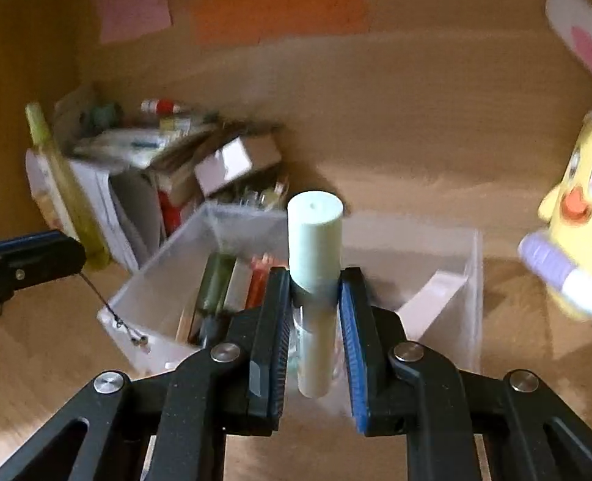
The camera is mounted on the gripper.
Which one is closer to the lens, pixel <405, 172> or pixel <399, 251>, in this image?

pixel <399, 251>

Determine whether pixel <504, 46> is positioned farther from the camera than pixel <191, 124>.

no

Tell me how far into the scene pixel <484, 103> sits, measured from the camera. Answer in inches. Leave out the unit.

12.2

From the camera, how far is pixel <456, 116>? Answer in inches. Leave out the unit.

12.9

